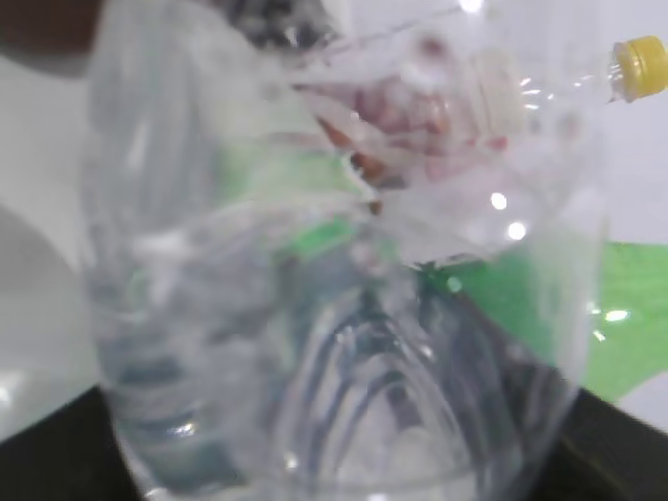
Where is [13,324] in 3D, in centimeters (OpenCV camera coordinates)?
(-8.7, 2.5, 13.9)

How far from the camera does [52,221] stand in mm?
169

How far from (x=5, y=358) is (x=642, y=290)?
1.111 feet

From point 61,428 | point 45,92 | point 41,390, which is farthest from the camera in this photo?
point 45,92

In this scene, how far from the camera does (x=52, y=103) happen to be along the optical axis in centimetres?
18.3

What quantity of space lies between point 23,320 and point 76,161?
6.7 cm

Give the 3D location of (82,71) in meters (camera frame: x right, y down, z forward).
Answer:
(-0.099, -0.063, 0.202)

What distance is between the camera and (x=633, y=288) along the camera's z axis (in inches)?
12.87

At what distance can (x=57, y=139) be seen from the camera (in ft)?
0.592

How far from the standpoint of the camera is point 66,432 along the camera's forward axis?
70mm

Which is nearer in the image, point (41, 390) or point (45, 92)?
point (41, 390)

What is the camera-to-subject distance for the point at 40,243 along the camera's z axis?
0.161m

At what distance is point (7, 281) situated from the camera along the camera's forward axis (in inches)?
5.70

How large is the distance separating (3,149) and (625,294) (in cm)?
33.6

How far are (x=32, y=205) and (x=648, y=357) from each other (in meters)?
0.336

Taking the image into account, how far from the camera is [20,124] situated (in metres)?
0.168

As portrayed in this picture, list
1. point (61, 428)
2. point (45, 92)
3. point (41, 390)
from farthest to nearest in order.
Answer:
point (45, 92) > point (41, 390) > point (61, 428)

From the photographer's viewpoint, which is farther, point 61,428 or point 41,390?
point 41,390

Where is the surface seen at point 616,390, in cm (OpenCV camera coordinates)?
(17.1, 9.7, 31.5)

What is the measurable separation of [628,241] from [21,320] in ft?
1.115

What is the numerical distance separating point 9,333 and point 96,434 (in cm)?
8.6

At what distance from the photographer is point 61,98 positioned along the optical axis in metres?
0.188
